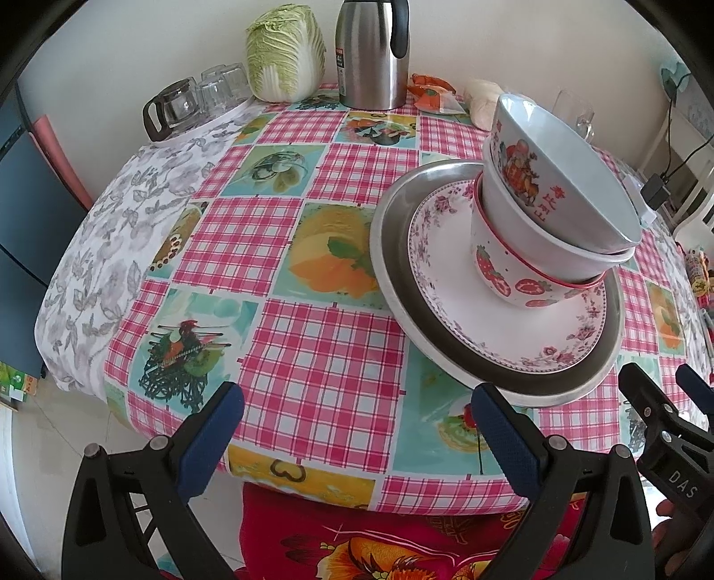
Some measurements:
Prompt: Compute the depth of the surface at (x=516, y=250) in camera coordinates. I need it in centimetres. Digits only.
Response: 13.0

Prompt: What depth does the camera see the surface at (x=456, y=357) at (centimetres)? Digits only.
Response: 15.1

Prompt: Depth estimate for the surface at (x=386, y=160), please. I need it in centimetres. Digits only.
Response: 31.3

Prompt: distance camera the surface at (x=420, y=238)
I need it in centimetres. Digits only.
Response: 20.0

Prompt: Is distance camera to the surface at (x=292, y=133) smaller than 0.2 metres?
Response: No.

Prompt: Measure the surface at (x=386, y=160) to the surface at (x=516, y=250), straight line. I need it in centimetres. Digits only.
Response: 24.5

